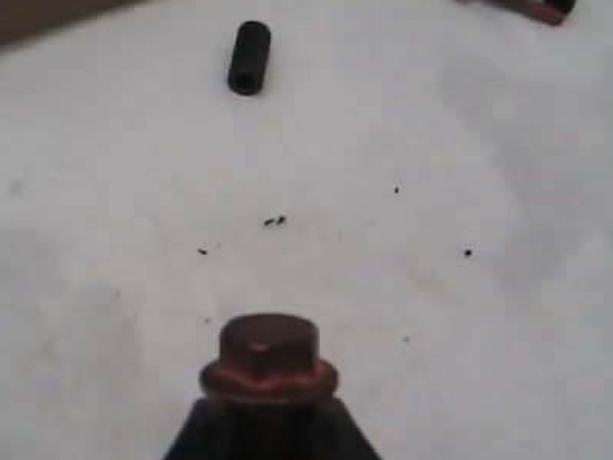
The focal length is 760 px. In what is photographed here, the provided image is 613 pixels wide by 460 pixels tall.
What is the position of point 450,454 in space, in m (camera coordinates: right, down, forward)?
(0.060, 0.094, 0.321)

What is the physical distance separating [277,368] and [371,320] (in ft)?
0.799

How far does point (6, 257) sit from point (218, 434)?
23.1 centimetres

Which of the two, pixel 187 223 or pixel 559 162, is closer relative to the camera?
pixel 187 223

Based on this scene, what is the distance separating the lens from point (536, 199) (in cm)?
40.9

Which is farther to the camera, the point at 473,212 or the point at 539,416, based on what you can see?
the point at 473,212

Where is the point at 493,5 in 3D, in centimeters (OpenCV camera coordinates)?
(11.3, -13.6, 47.7)

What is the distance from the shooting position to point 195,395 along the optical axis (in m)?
0.299

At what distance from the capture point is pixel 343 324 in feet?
1.104

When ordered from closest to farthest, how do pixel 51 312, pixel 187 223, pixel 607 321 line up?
pixel 51 312 → pixel 187 223 → pixel 607 321

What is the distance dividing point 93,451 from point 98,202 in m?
0.107

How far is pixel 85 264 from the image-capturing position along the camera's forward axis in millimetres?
312

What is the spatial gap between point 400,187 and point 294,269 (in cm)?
7.8

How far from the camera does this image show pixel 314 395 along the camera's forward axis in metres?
0.102

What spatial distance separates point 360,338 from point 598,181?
7.11 inches

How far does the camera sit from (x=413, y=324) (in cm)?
34.8

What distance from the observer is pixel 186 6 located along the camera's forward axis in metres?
0.398

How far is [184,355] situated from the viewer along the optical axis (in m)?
0.306

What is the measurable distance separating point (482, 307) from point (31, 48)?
0.245 m

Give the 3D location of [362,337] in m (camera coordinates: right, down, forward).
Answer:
(0.024, 0.047, 0.336)

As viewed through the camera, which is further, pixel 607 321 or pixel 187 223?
pixel 607 321

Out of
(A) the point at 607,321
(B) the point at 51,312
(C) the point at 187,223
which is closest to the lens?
(B) the point at 51,312

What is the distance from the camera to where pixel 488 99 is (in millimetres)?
435
